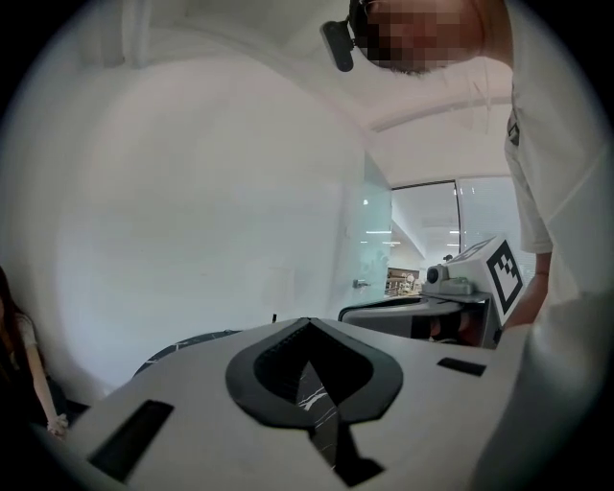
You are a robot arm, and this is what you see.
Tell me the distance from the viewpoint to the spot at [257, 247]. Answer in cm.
About 74.8 centimetres from the camera.
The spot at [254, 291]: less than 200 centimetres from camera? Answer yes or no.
Yes
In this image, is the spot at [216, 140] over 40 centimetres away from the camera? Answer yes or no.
Yes
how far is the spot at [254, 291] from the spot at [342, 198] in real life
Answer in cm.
97.0 centimetres
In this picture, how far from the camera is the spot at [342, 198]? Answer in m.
Around 1.170 metres.
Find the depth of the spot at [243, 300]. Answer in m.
Roughly 0.701 metres.
